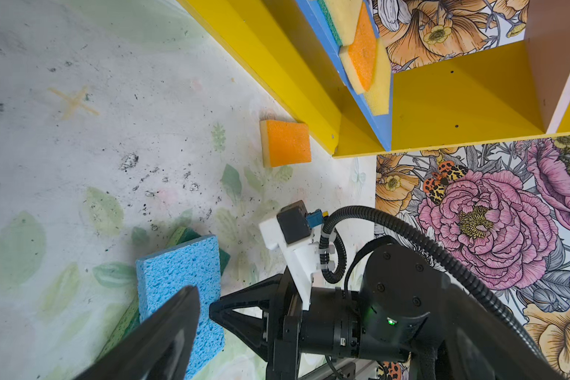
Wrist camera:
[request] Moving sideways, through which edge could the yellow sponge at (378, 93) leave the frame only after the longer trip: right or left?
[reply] left
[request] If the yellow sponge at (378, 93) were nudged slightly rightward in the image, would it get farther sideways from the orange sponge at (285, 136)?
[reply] yes
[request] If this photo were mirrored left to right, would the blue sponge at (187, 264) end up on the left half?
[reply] no
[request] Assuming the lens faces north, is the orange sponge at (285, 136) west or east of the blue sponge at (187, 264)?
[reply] east
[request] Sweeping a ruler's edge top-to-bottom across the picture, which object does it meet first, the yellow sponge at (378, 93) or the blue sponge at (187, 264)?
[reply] the yellow sponge
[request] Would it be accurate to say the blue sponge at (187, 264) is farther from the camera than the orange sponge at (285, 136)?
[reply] no
